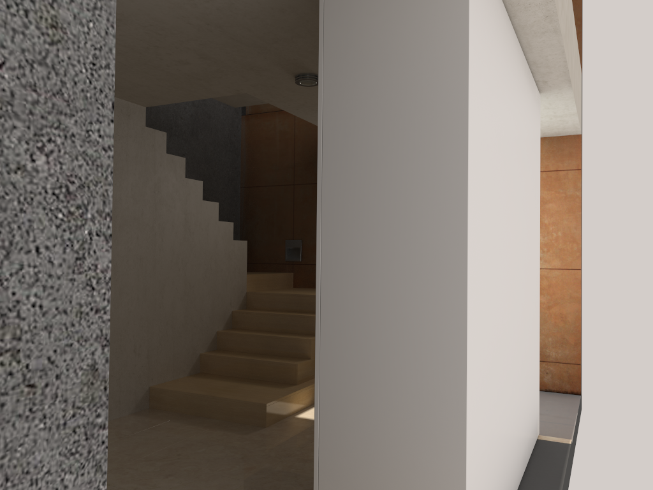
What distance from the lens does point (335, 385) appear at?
7.24ft

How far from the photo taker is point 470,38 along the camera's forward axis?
202 cm

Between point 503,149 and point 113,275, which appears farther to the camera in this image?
point 113,275

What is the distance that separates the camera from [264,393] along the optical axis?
4.52 m

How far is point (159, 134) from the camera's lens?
4.83 m

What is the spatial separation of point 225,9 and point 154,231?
7.93 ft

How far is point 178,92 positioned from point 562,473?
366 centimetres

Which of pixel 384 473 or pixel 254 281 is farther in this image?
pixel 254 281

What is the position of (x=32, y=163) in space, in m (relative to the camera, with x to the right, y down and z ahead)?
(-0.13, -0.04, 0.24)

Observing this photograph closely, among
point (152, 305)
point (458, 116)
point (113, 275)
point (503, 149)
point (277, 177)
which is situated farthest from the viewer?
point (277, 177)

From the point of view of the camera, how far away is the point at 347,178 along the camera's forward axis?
2.20 meters

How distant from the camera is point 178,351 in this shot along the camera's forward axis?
504cm

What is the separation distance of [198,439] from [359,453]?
211cm

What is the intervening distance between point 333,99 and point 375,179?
0.37 m

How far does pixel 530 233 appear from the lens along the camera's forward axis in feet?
11.9

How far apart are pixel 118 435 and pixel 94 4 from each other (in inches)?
166

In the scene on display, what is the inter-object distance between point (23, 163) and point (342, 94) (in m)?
2.07

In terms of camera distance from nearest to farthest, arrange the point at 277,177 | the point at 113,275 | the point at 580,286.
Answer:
1. the point at 113,275
2. the point at 580,286
3. the point at 277,177

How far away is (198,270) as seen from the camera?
5.29 meters

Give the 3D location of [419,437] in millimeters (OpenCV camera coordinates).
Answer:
(337, 698, 2052)

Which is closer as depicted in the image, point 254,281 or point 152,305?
point 152,305

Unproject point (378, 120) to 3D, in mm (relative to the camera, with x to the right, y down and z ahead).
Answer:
(198, -472, 2151)

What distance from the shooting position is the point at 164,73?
3808mm
